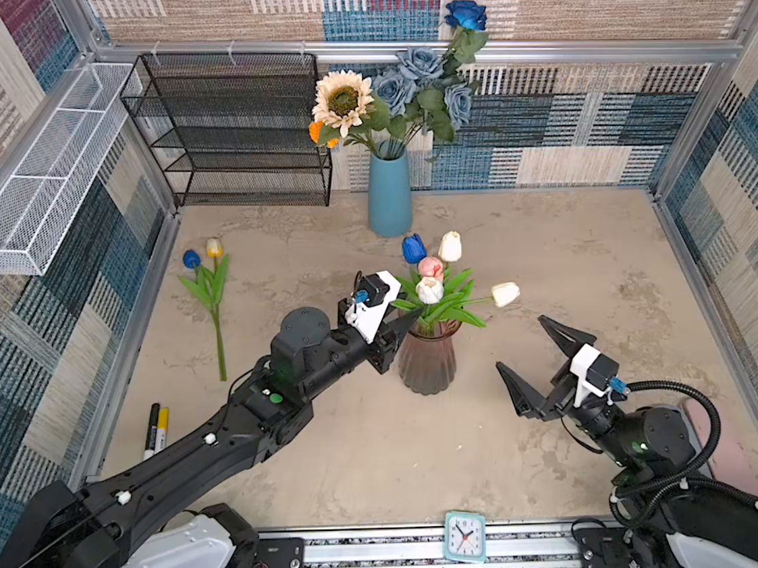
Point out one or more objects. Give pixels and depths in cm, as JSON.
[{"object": "small teal alarm clock", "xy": [464, 533], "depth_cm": 75.6}]
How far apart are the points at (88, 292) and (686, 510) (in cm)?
99.2
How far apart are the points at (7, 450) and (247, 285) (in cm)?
46.7
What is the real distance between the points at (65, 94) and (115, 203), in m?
0.25
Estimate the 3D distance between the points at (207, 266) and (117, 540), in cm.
72.9
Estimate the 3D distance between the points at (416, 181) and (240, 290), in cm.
49.3
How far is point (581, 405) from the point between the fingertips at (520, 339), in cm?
11.5
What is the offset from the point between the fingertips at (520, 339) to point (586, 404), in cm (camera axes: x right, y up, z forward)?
7.4, -7.5, -5.2
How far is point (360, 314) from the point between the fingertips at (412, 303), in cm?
13.4
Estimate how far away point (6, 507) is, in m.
0.73
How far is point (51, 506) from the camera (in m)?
0.42
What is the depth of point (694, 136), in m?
1.15
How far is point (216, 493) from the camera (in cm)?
81.3
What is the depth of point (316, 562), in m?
0.76
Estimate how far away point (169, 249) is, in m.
1.15
